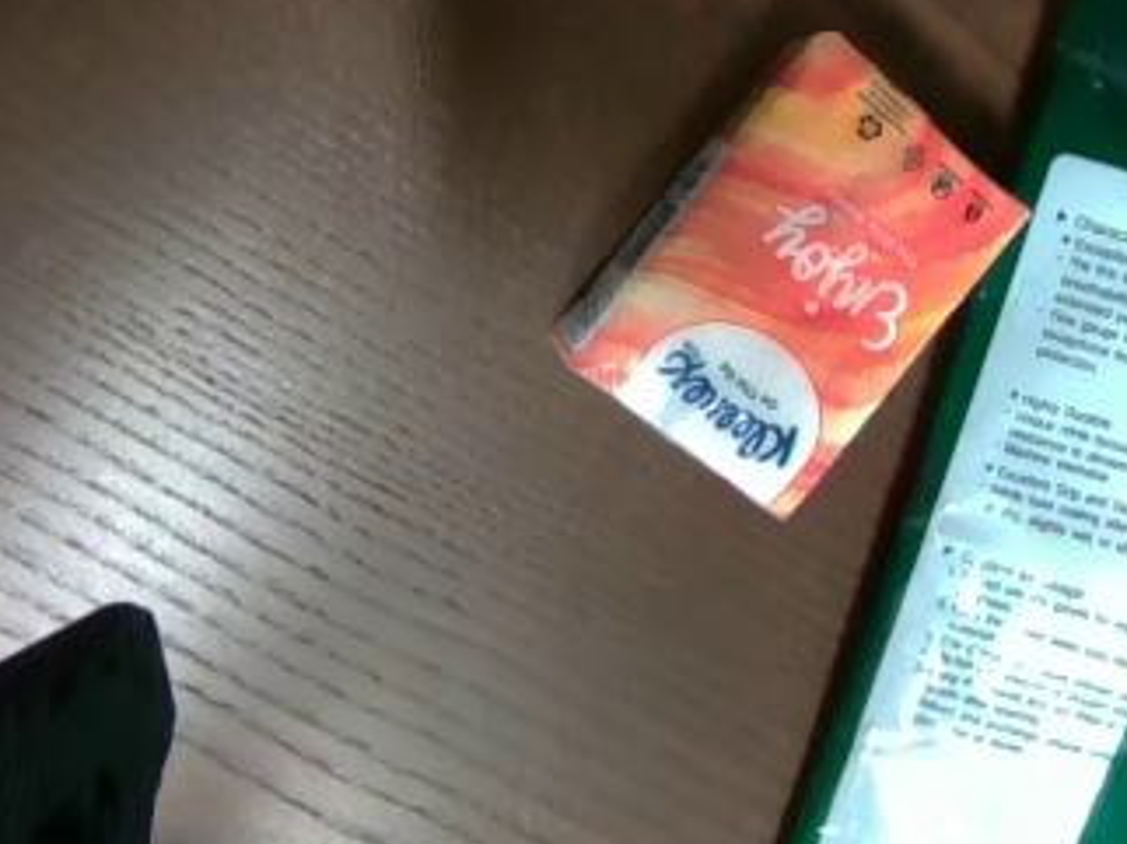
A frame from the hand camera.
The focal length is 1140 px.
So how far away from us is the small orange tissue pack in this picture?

20.2cm

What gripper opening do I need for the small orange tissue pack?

7.4cm

